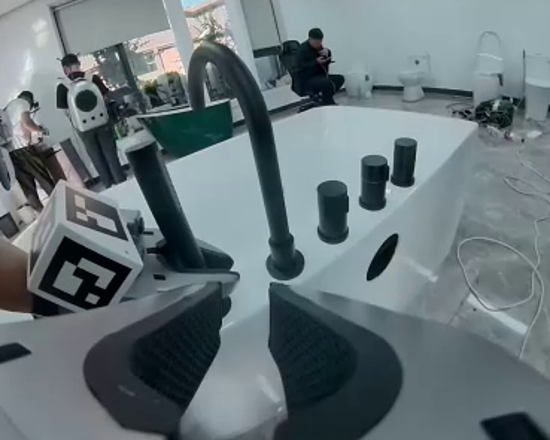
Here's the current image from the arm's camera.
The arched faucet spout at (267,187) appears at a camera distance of 23 cm.
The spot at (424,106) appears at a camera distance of 259 cm.
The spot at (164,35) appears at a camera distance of 232 cm.
